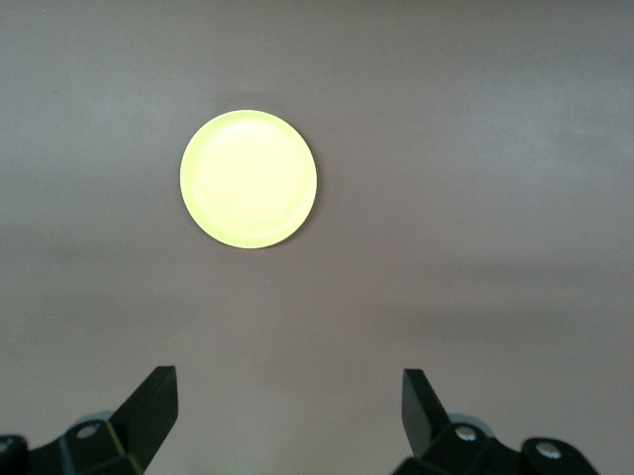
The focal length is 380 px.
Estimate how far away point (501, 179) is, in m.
0.527
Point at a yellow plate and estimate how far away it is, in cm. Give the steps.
Pixel: (248, 167)
Edges: (199, 130), (297, 228)
Apparent size = √((297 - 199)² + (228 - 130)²) = 139 px
True size ≈ 18.5 cm
Distance from the camera = focal length × true size / apparent size = 380 × 18.5 / 139 = 50.6 cm
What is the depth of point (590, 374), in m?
0.574
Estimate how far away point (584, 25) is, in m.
0.491
